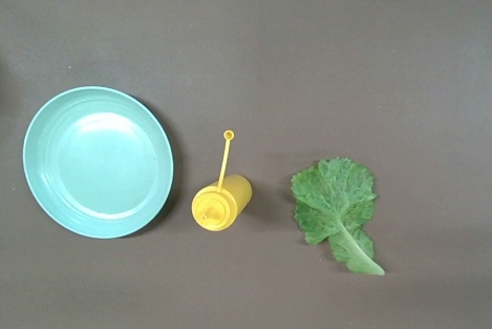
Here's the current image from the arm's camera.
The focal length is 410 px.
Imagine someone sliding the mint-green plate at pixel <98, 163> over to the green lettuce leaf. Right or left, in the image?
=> right
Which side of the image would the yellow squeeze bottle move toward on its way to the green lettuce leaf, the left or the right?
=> right
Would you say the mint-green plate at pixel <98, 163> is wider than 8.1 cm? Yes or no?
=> Yes.
